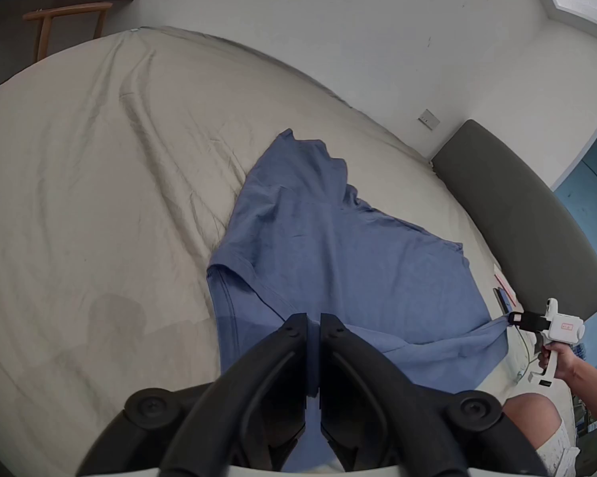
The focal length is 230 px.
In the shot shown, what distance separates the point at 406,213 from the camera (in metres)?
0.54

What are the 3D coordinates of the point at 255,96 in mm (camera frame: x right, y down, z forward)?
(-121, -372, 514)

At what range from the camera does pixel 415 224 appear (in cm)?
52.6

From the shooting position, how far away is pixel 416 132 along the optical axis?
1.31 metres

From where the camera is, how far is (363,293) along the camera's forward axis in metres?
0.28

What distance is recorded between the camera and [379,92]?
1.10 m

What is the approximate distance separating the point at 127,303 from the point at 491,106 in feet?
6.51

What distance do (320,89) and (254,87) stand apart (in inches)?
25.65

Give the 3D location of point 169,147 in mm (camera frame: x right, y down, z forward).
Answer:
(-176, -118, 259)

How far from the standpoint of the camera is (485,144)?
1025mm

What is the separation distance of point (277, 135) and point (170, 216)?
30.6 centimetres

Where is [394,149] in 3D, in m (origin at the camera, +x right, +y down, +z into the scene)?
(0.468, -0.433, 0.979)

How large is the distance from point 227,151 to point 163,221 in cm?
16.8

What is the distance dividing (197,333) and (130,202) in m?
0.14

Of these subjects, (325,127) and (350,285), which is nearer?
(350,285)

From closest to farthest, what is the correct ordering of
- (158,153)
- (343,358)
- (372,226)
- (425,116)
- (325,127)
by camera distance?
(343,358) → (158,153) → (372,226) → (325,127) → (425,116)

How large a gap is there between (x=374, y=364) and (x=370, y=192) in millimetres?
470

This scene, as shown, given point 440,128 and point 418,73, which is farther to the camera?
point 440,128

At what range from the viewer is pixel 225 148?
320 mm

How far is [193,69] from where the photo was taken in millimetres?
451

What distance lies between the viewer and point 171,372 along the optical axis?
0.14m

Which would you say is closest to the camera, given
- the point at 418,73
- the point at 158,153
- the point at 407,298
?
the point at 158,153

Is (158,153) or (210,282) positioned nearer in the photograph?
(210,282)
